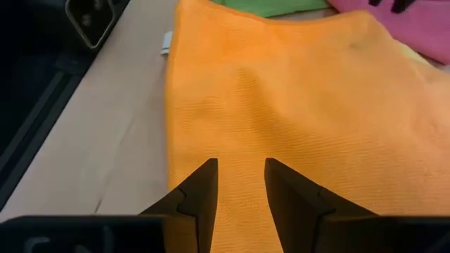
To put the orange towel at (305, 93) dead centre, is aiming the camera a bit more to the right the correct fix? Yes.
Which way does the pink towel at (418, 27) travel if it's shoved inward, toward the photo's middle, left or right? Left.
Suppose a sheet of paper hides the photo's left half. Would most of the orange towel at (305, 93) be hidden? No.
